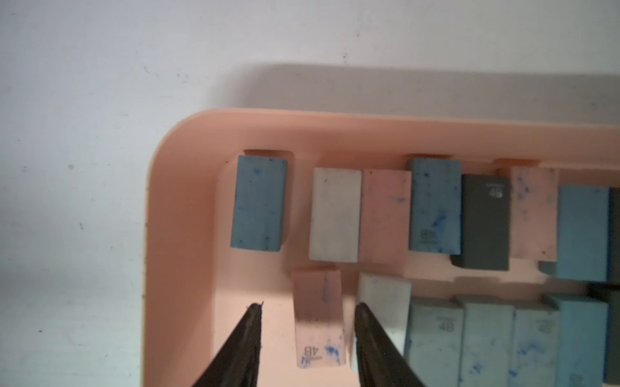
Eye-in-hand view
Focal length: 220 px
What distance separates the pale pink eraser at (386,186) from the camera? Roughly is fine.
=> 11 cm
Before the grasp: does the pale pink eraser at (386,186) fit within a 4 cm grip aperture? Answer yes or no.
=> Yes
